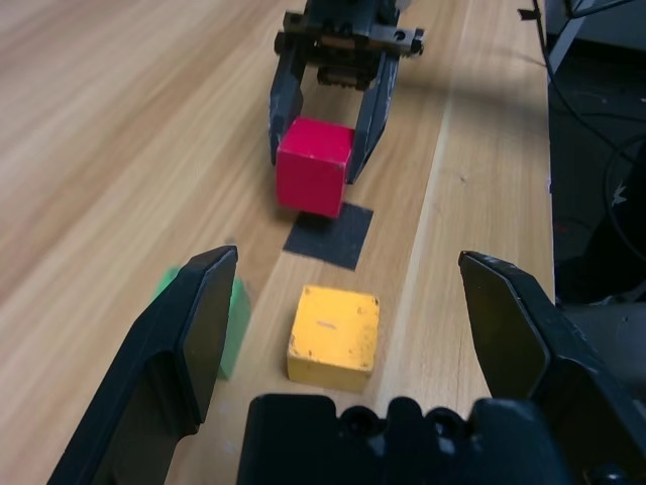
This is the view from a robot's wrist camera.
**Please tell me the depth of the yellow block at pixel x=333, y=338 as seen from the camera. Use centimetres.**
Approx. 18.4 centimetres.

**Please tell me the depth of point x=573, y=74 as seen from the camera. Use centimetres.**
Approx. 183.8 centimetres.

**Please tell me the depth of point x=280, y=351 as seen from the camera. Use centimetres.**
Approx. 21.7 centimetres.

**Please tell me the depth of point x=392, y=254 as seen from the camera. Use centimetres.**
Approx. 25.9 centimetres.

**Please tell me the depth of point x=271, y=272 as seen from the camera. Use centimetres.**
Approx. 24.7 centimetres.

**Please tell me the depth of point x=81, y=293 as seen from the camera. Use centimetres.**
Approx. 23.3 centimetres.

